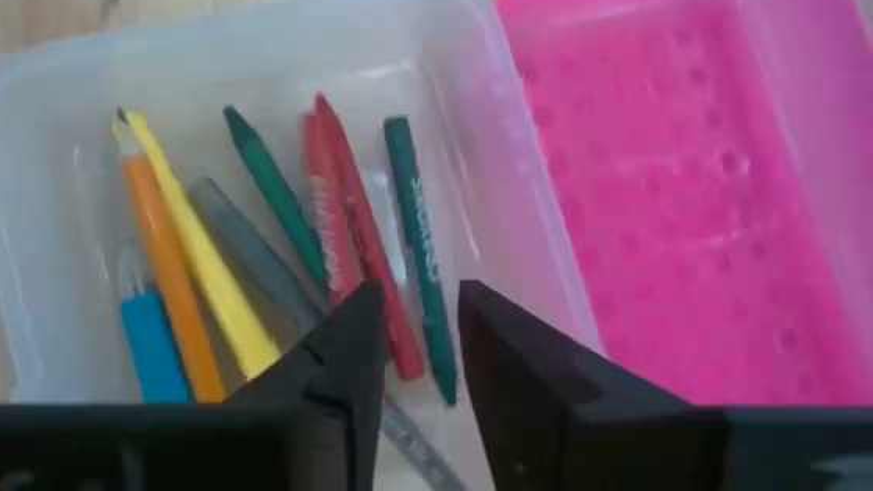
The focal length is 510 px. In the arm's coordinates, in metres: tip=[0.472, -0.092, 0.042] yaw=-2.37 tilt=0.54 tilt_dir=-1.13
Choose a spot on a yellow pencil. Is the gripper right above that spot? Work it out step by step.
Yellow pencil: pixel (255, 349)
Spot straight below the gripper: (377, 295)
Gap right in the picture ≈ -0.036 m
Gap up in the picture ≈ -0.014 m
Picture right, in the arm's axes = (cos(yaw), sin(yaw)) = (cos(-2.37), sin(-2.37)) = (-0.717, -0.697)
Picture up, in the arm's axes = (-sin(yaw), cos(yaw)) = (0.697, -0.717)
Move = gap right × picture right + gap up × picture up = -0.036 × (-0.717, -0.697) + (-0.014) × (0.697, -0.717) = (0.016, 0.035) m
Goal = tip + move = (0.472, -0.092) + (0.016, 0.035) = (0.488, -0.057) m
Length of the move = √(0.016² + 0.035²) = 0.038 m
Lined up (within 0.02 m)? 0.038 ≥ 0.02, so no
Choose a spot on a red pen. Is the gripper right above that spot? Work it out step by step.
Red pen: pixel (405, 352)
Spot straight below the gripper: (377, 295)
Gap right in the picture ≈ 0.007 m
Gap up in the picture ≈ -0.017 m
Picture right, in the arm's axes = (cos(yaw), sin(yaw)) = (cos(-2.37), sin(-2.37)) = (-0.717, -0.697)
Picture up, in the arm's axes = (-sin(yaw), cos(yaw)) = (0.697, -0.717)
Move = gap right × picture right + gap up × picture up = 0.007 × (-0.717, -0.697) + (-0.017) × (0.697, -0.717) = (-0.017, 0.007) m
Goal = tip + move = (0.472, -0.092) + (-0.017, 0.007) = (0.455, -0.085) m
Length of the move = √((-0.017)² + 0.007²) = 0.018 m
Lined up (within 0.02 m)? 0.018 < 0.02, so yes
